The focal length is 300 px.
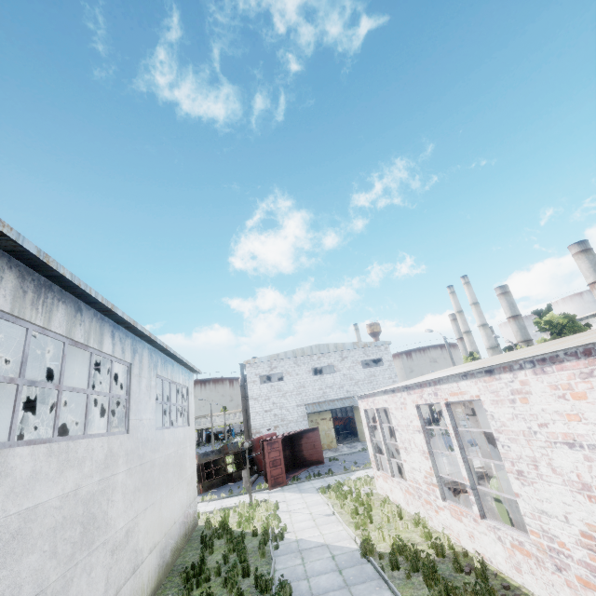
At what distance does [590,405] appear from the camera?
17.3ft

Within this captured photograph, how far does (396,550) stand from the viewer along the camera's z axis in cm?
949

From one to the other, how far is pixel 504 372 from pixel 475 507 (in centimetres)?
453

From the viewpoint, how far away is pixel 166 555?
10.9 meters

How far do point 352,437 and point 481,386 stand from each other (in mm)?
36839

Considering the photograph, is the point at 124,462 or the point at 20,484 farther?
the point at 124,462

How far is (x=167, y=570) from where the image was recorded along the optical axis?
10.8m

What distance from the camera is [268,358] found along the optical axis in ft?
119

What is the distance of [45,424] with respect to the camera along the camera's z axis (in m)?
16.6

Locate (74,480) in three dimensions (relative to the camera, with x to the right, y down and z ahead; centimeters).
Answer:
(-464, 378, 618)

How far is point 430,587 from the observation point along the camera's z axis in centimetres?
764

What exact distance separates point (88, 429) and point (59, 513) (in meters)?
13.7

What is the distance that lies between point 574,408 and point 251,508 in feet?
53.2

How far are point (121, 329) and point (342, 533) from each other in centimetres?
1136

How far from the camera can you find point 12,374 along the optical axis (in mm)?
10086

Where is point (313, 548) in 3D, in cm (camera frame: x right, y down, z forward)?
(56, 919, 1091)

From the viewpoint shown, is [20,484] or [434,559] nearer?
[20,484]

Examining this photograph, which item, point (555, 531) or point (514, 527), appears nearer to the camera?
point (555, 531)

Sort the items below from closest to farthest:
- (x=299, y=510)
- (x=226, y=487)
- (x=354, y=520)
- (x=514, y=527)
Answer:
(x=514, y=527), (x=354, y=520), (x=299, y=510), (x=226, y=487)

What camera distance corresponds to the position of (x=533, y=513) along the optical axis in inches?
263

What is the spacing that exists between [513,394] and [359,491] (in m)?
12.2

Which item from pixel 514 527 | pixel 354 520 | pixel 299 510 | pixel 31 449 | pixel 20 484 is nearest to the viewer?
pixel 20 484

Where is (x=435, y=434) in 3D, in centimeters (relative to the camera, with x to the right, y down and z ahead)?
(1470, 1460, 3189)
